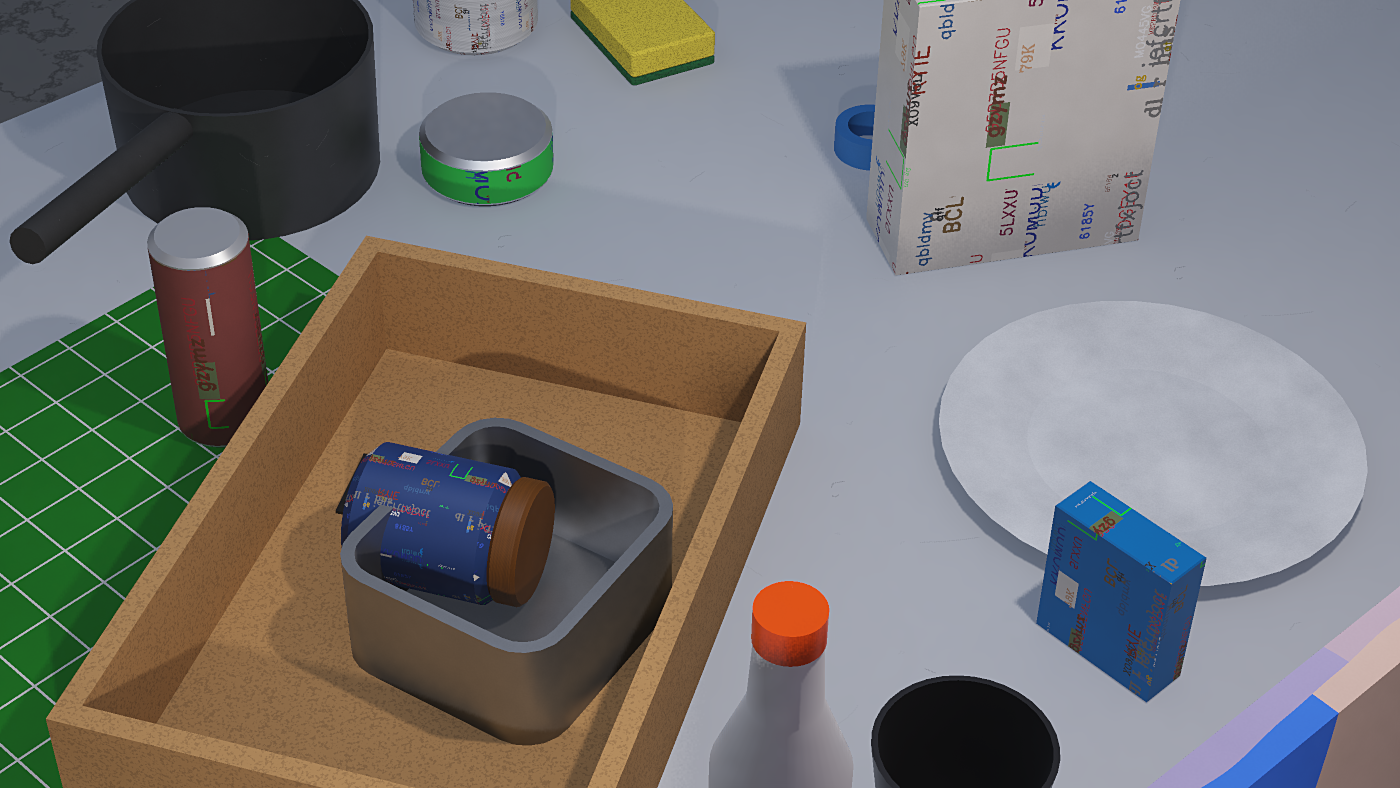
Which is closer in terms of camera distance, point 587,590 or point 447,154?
point 587,590

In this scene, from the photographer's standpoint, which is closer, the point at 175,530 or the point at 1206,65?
the point at 175,530

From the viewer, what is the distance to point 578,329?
4.365 feet

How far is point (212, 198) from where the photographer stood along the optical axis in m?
1.442

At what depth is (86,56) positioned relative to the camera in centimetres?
292.5

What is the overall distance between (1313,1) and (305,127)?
0.745 meters

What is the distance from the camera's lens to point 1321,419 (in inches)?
52.65

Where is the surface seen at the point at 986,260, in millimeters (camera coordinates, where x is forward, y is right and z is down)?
(1459, 178, -83)

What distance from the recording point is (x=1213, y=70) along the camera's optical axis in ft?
5.344

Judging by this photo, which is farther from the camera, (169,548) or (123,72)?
(123,72)

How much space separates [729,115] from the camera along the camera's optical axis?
62.10 inches

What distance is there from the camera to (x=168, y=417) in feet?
4.394

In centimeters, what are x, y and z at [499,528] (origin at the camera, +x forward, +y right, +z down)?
(117.8, -10.0, 6.7)

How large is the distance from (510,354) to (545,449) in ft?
0.470

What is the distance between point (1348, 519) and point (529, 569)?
17.45 inches

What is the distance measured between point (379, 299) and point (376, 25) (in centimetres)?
36.4

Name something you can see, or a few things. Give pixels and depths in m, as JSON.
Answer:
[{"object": "can", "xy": [208, 320], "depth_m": 1.256}, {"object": "pot", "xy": [228, 153], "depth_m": 1.418}]

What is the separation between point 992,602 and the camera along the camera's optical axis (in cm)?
124.1
